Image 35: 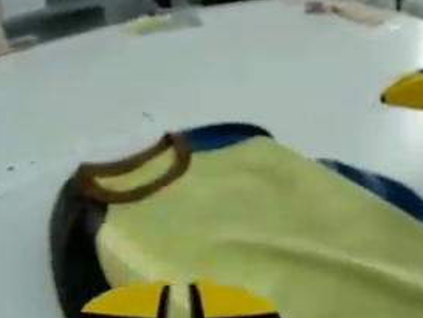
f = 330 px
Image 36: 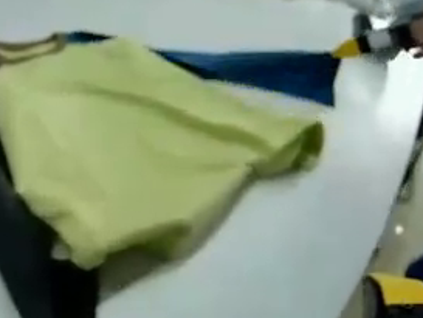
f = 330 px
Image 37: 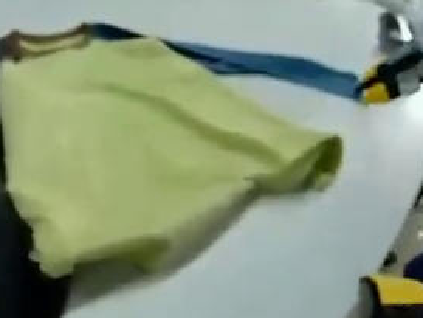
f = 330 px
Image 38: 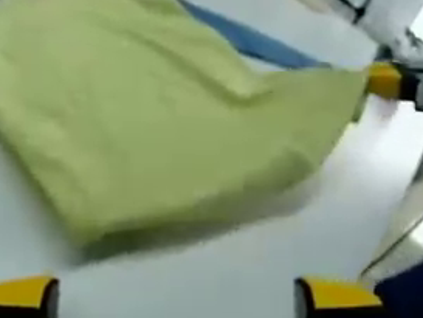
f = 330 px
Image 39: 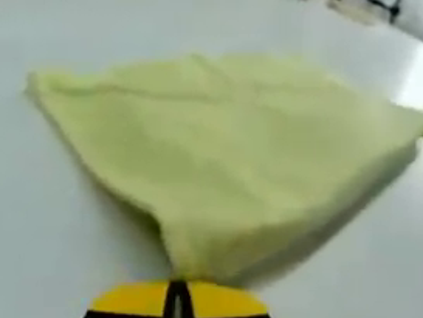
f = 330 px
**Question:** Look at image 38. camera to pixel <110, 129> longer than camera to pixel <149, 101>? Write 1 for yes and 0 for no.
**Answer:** 0

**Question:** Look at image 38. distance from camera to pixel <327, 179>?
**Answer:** approx. 0.324 m

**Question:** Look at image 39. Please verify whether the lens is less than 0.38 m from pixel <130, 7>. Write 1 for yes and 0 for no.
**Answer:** 0

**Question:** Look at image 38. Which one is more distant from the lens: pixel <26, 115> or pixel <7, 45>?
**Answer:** pixel <7, 45>

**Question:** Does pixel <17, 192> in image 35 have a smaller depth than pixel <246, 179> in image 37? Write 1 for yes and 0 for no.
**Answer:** 0

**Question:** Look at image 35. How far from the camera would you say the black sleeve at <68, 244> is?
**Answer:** approx. 0.242 m

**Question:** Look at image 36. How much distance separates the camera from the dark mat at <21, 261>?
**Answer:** approx. 0.171 m

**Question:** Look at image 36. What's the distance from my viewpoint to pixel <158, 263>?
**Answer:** approx. 0.217 m

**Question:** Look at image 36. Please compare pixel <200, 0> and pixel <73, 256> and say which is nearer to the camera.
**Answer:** pixel <73, 256>

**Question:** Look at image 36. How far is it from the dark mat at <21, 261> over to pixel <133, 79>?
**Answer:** approx. 0.275 m

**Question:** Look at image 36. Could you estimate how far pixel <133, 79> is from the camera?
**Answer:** approx. 0.392 m

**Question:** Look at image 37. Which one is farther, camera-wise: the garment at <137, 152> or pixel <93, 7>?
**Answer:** pixel <93, 7>

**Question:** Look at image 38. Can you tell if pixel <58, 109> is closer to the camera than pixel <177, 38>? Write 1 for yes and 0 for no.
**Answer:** 1

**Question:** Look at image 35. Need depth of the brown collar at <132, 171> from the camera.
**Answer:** approx. 0.341 m

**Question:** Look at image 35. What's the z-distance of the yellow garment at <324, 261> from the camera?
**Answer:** approx. 0.253 m

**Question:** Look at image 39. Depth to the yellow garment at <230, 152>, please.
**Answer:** approx. 0.216 m

